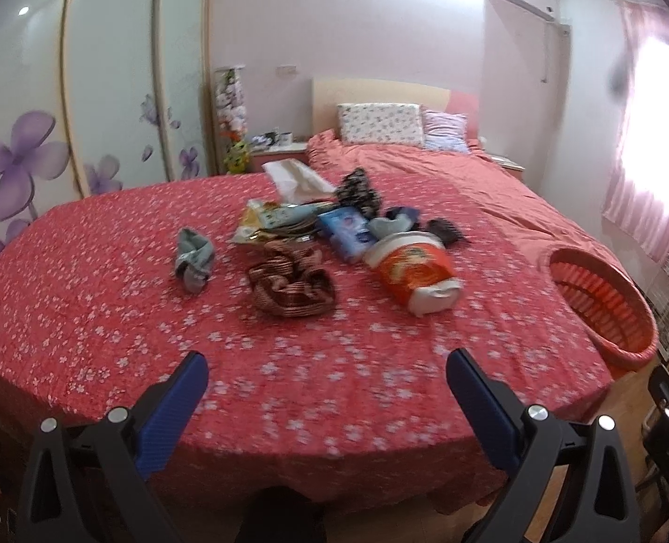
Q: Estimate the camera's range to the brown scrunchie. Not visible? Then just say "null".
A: 10.4 inches
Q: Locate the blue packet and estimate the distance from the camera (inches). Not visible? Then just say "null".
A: (347, 230), 13.5 inches
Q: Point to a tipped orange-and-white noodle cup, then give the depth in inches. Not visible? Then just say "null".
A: (412, 269), 10.2 inches
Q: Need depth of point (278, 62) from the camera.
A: 72.6 inches
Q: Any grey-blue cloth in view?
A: yes
